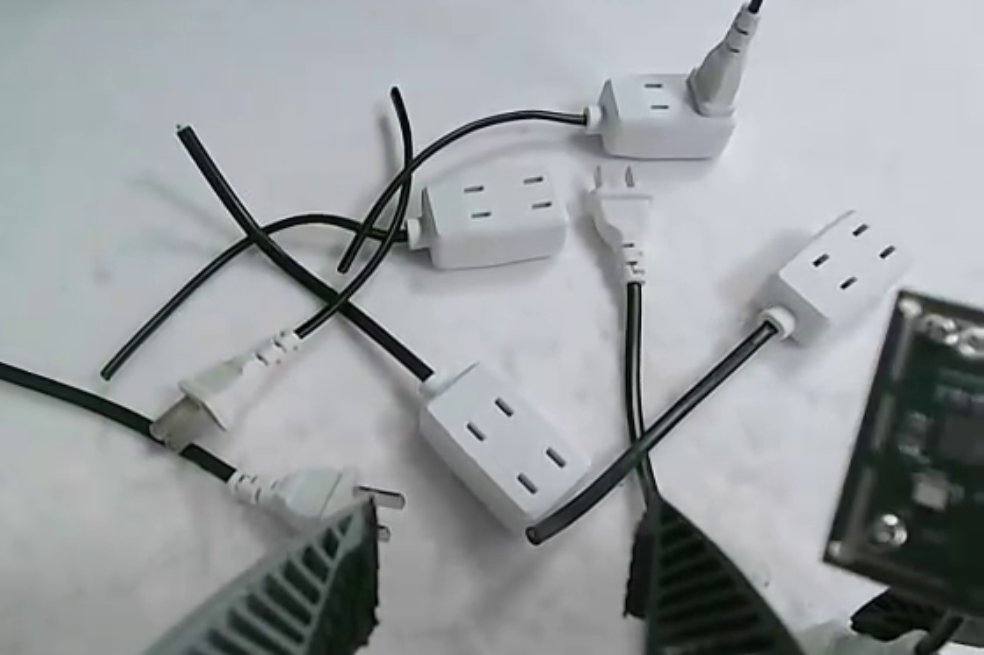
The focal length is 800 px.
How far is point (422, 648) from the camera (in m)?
0.204
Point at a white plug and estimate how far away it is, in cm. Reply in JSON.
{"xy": [517, 464], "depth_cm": 21.2}
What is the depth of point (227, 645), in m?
0.094
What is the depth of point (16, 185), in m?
0.264
